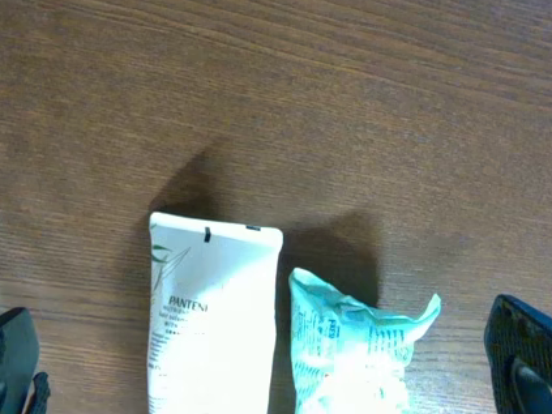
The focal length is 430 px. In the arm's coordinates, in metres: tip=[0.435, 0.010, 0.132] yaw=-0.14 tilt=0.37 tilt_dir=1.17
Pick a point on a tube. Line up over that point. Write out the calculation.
Tube: pixel (214, 256)
Spot straight below the gripper: (226, 227)
Error right in the picture ≈ -0.005 m
Error up in the picture ≈ -0.013 m
Picture right, in the arm's axes = (cos(yaw), sin(yaw)) = (cos(-0.14), sin(-0.14)) = (0.990, -0.140)
Picture up, in the arm's axes = (-sin(yaw), cos(yaw)) = (0.140, 0.990)
Move = error right · picture right + error up · picture up = -0.005 · (0.990, -0.140) + (-0.013) · (0.140, 0.990) = (-0.007, -0.012) m
New position = tip + move = (0.435, 0.010) + (-0.007, -0.012) = (0.428, -0.002) m
Length of the move = √((-0.007)² + (-0.012)²) = 0.014 m
Lined up before the move (within 0.02 m)? 0.014 < 0.02, so yes
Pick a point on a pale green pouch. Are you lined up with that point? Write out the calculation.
Pale green pouch: pixel (352, 340)
Spot straight below the gripper: (226, 227)
Error right in the picture ≈ 0.061 m
Error up in the picture ≈ -0.053 m
Picture right, in the arm's axes = (cos(yaw), sin(yaw)) = (cos(-0.14), sin(-0.14)) = (0.990, -0.140)
Picture up, in the arm's axes = (-sin(yaw), cos(yaw)) = (0.140, 0.990)
Move = error right · picture right + error up · picture up = 0.061 · (0.990, -0.140) + (-0.053) · (0.140, 0.990) = (0.053, -0.061) m
New position = tip + move = (0.435, 0.010) + (0.053, -0.061) = (0.488, -0.051) m
Length of the move = √(0.053² + (-0.061)²) = 0.081 m
Lined up (within 0.02 m)? 0.081 ≥ 0.02, so no
